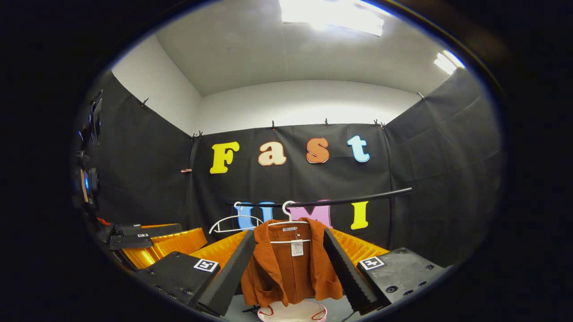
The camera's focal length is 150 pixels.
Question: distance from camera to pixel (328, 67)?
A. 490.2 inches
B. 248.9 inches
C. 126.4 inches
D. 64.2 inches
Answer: D

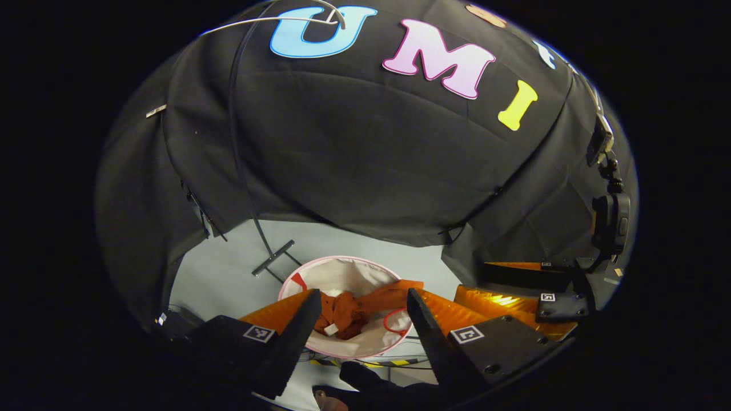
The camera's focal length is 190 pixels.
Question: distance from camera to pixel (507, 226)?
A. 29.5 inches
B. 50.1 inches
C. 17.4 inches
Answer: A

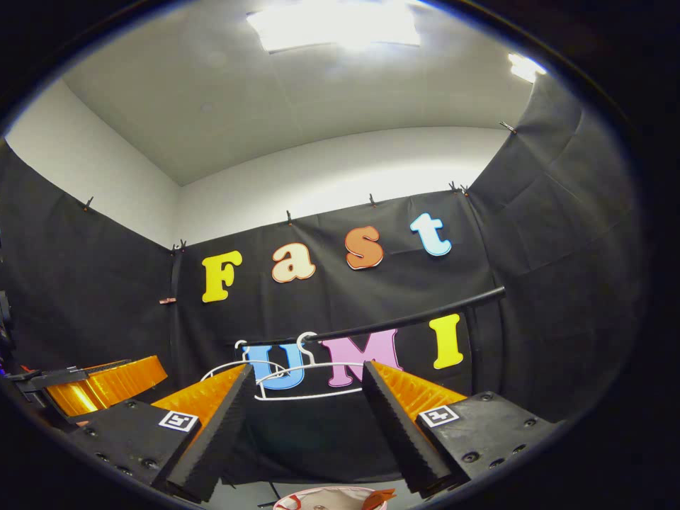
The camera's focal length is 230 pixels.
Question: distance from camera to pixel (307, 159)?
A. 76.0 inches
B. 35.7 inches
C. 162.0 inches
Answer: A

